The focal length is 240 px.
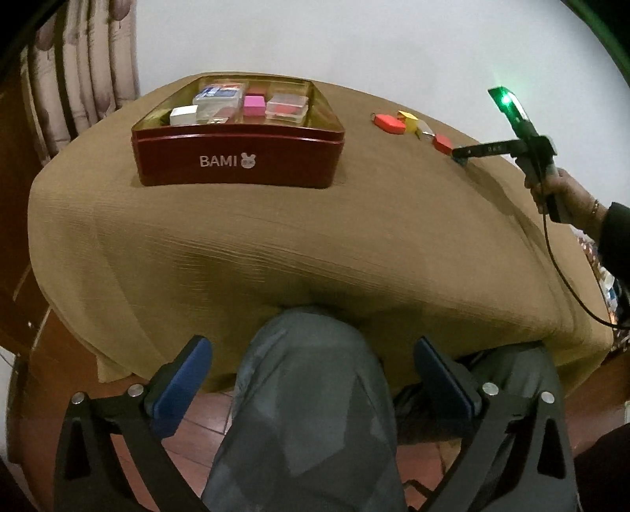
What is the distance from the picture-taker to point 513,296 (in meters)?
0.174

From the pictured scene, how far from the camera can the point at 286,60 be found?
0.476m

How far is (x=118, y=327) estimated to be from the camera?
24.7cm

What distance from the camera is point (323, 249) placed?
0.536ft

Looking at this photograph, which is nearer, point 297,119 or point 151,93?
point 297,119

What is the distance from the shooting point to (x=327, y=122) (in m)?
0.201

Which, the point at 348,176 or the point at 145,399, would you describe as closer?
the point at 145,399

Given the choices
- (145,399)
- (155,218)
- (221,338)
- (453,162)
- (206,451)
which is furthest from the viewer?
(206,451)

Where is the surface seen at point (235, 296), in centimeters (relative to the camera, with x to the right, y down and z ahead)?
(-6.3, 2.3, 18.4)

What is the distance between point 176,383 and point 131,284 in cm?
17.7

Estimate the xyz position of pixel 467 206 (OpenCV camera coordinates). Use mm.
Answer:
(190, -76, 250)

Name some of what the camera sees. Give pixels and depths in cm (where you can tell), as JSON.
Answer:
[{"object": "cable", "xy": [562, 277]}, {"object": "dark red tin box", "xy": [236, 162], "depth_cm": 16.3}, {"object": "curtain", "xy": [91, 71]}]

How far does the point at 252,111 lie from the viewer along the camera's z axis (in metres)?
0.269

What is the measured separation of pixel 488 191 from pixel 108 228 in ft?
1.626

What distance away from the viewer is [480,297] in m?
0.166

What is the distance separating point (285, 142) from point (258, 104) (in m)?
0.183

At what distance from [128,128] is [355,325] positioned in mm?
400

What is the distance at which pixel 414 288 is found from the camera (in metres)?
0.163
